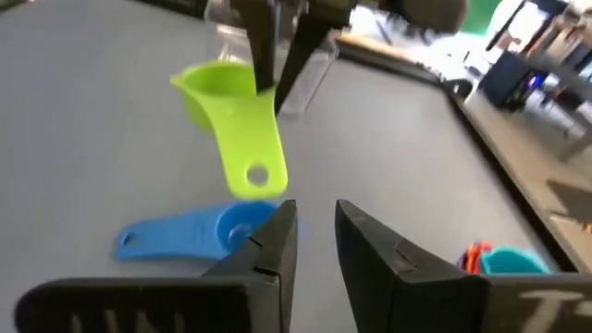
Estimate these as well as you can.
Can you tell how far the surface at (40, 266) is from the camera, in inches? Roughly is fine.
8 in

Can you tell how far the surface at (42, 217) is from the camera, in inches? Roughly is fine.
9 in

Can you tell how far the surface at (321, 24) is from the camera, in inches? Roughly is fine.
7 in

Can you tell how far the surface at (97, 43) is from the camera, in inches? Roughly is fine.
17 in

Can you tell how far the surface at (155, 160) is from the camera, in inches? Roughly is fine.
12 in

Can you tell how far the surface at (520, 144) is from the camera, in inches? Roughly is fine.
108 in

